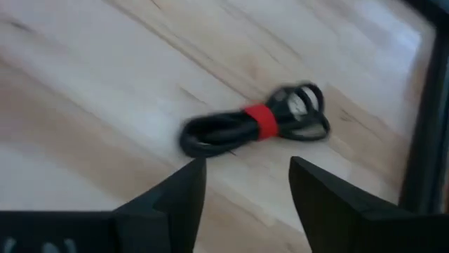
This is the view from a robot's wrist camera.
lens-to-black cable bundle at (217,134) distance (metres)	0.146
